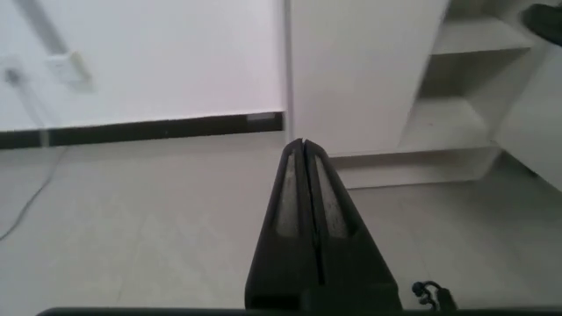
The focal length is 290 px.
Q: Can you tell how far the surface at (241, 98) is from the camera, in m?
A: The camera is 0.723 m from the surface at (241, 98).
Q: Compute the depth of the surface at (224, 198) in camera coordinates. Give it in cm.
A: I'd estimate 65.2 cm.
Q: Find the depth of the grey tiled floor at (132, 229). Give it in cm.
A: Maybe 60.9 cm.
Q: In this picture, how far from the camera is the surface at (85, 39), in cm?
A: Looks like 60.5 cm.
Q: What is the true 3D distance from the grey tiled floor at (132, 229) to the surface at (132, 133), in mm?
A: They're about 278 mm apart.
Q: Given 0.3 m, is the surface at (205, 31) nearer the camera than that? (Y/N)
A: N
